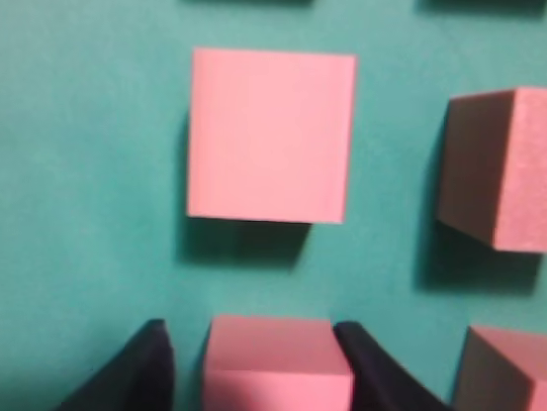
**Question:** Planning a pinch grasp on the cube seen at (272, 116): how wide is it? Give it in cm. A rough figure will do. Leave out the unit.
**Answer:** 3

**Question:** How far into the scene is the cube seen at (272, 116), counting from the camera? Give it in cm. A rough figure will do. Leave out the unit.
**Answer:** 9

